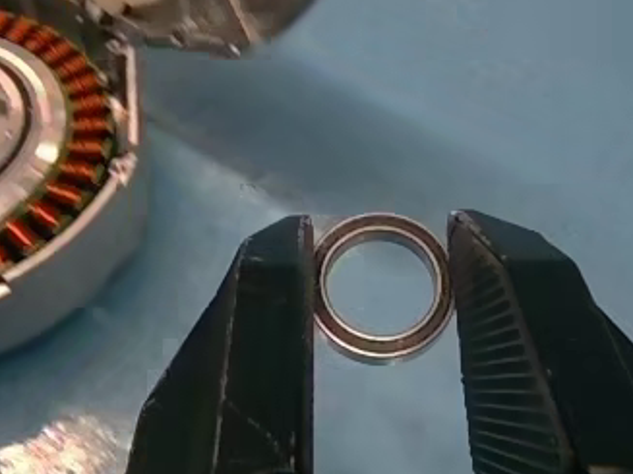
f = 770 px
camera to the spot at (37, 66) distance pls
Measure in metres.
0.168 metres
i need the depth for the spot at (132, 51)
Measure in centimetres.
16.6 centimetres
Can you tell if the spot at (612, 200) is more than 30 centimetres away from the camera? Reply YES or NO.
NO
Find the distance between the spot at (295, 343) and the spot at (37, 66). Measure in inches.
4.8 inches
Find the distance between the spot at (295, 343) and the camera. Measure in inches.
2.9 inches
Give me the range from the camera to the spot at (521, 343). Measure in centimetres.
7.5 centimetres
